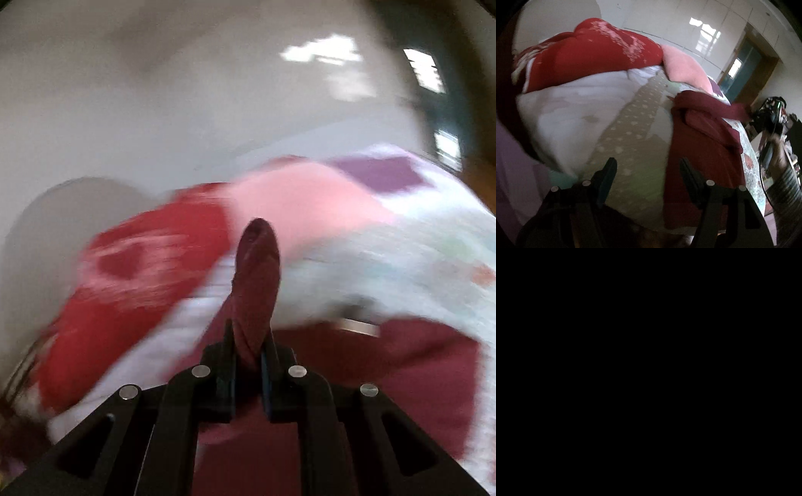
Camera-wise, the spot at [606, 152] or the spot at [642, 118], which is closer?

the spot at [606, 152]

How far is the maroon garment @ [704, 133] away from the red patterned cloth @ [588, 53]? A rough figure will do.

47 centimeters

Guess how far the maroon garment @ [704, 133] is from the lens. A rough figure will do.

35 centimeters

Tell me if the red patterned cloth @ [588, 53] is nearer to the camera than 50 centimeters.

yes

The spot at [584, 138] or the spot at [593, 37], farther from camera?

the spot at [593, 37]

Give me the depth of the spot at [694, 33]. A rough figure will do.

146 centimeters

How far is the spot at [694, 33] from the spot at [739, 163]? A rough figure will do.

220 centimeters

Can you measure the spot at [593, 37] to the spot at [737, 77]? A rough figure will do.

354 centimeters

